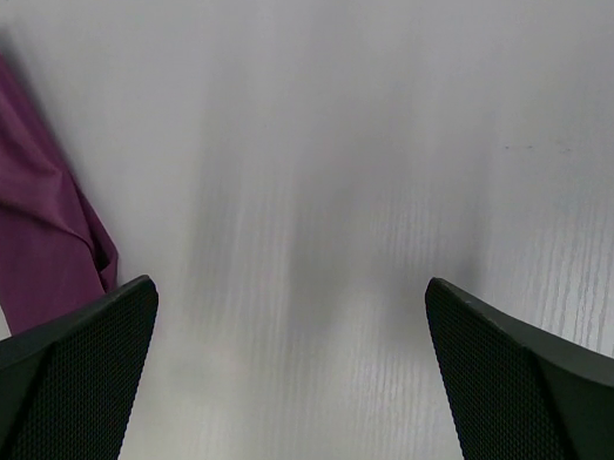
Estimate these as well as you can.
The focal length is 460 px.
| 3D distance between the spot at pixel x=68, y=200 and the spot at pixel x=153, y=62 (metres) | 0.099 |
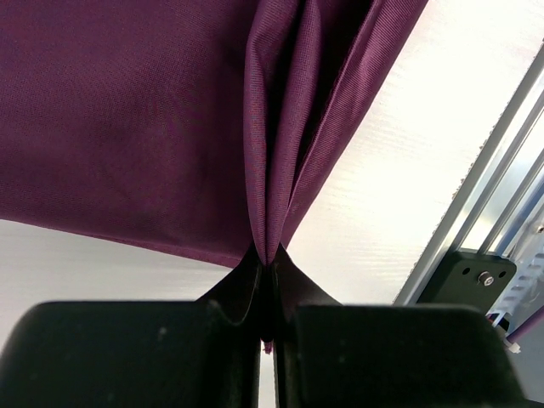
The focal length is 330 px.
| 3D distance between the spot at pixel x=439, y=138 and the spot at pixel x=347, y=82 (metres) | 0.081 |
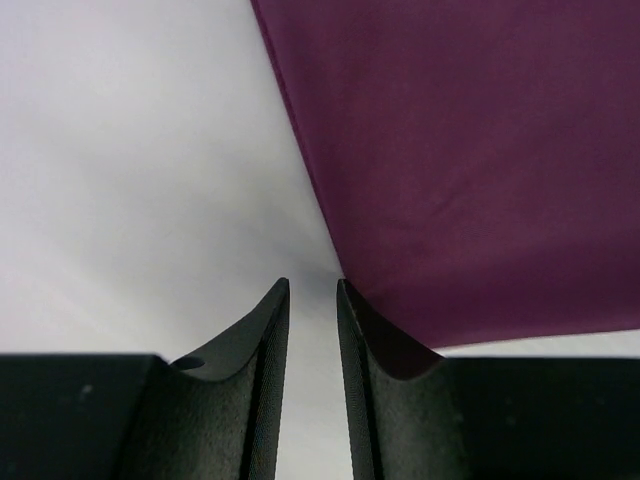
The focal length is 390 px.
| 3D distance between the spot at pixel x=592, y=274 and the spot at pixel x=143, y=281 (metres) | 0.178 |
